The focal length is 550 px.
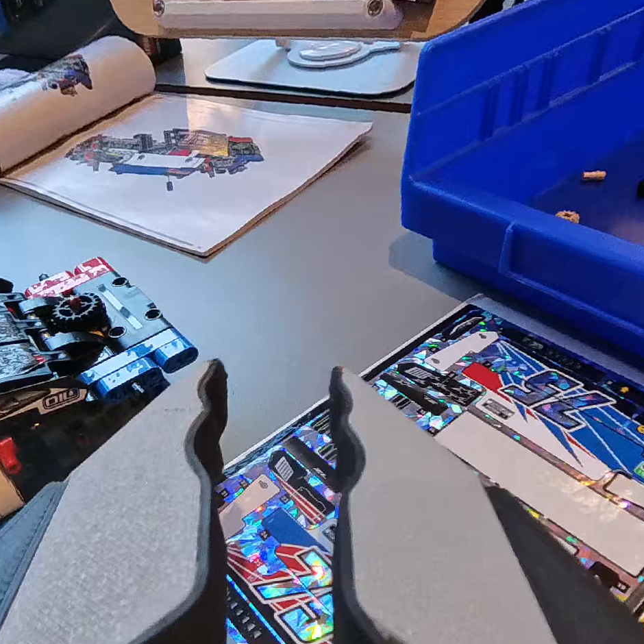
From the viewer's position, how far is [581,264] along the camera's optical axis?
23.5 cm

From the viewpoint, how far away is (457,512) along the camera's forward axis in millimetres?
87

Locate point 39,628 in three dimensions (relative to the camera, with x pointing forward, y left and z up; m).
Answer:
(0.060, 0.036, -0.038)

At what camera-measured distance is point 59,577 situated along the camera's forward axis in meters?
0.068

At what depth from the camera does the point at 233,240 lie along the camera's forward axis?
362 mm

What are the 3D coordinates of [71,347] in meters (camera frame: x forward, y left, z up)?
(0.200, 0.094, -0.011)

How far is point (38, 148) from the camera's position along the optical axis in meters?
0.481

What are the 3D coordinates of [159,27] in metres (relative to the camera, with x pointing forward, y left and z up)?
(0.538, 0.149, 0.252)

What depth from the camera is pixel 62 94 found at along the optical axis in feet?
1.620

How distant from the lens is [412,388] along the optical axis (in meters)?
0.249

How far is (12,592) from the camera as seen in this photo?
6.5 centimetres

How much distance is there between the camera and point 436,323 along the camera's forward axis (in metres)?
0.284
